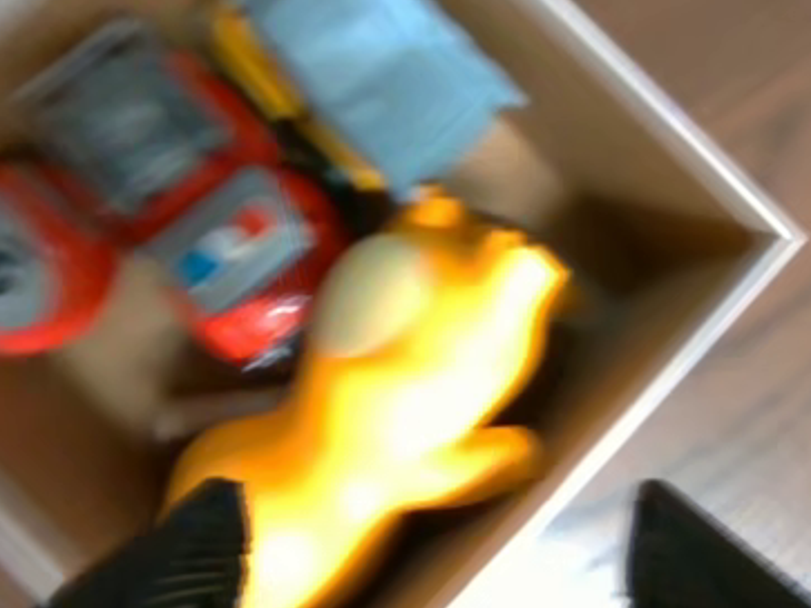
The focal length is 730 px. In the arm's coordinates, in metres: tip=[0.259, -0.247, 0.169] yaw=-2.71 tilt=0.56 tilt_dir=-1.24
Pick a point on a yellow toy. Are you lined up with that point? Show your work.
Yellow toy: pixel (378, 448)
Going straight down, the gripper lands at: (396, 426)
Gap right in the picture ≈ -0.004 m
Gap up in the picture ≈ -0.006 m
Picture right, in the arm's axes = (cos(yaw), sin(yaw)) = (cos(-2.71), sin(-2.71)) = (-0.908, -0.418)
Picture up, in the arm's axes = (-sin(yaw), cos(yaw)) = (0.418, -0.908)
Move = gap right × picture right + gap up × picture up = -0.004 × (-0.908, -0.418) + (-0.006) × (0.418, -0.908) = (0.001, 0.007) m
Goal = tip + move = (0.259, -0.247) + (0.001, 0.007) = (0.260, -0.240) m
Distance to move = √(0.001² + 0.007²) = 0.007 m
Lined up (within 0.02 m)? 0.007 < 0.02, so yes
